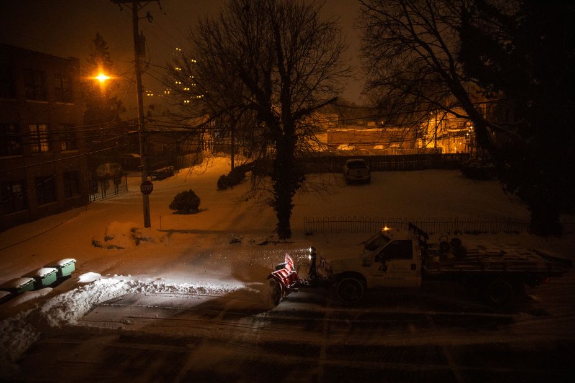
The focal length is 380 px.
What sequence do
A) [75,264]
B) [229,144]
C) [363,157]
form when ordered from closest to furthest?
1. [75,264]
2. [229,144]
3. [363,157]

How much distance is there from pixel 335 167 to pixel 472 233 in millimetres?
19027

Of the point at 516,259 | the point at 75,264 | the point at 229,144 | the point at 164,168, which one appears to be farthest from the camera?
the point at 164,168

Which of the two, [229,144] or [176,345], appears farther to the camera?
[229,144]

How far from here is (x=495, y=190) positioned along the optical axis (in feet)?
80.4

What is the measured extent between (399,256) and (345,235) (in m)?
6.97

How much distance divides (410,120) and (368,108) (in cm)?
196

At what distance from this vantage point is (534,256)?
9719 mm

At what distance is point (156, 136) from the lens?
47594 mm

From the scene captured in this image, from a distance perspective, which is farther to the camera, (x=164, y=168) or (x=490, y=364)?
(x=164, y=168)

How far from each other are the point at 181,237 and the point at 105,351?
963 cm

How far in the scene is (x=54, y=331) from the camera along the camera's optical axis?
8.98 metres

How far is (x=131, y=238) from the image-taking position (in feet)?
54.8

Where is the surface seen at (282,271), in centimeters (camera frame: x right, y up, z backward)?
(-13, -210, -1012)

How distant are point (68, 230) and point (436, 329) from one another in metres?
19.5

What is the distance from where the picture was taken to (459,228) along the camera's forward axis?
57.4 feet

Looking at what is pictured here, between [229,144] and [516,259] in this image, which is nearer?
[516,259]

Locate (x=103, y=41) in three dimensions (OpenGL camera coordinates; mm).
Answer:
(-29023, 23599, -60438)

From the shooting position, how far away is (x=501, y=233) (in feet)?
54.1

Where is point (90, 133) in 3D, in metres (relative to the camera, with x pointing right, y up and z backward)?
(-22.52, 6.64, -43.94)

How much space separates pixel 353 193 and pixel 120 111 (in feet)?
162

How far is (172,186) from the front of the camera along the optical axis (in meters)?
33.6

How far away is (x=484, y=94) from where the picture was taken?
15.7 meters
